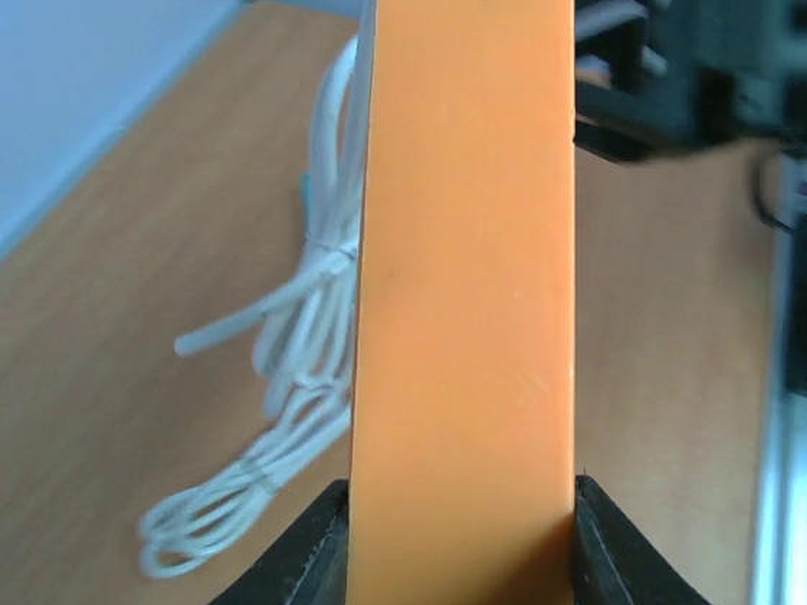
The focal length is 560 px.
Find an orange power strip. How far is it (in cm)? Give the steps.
Pixel: (461, 298)
Edge pixels: (358, 311), (573, 312)
Size in the image = sqrt((573 - 358)**2 + (312 - 311)**2) = 215 px
True size ~ 3.1 cm
Distance = focal length * true size / size in the image = 560 * 3.1 / 215 = 8.1 cm
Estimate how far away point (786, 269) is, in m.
0.528
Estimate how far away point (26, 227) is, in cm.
55.5
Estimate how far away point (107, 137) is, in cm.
62.6
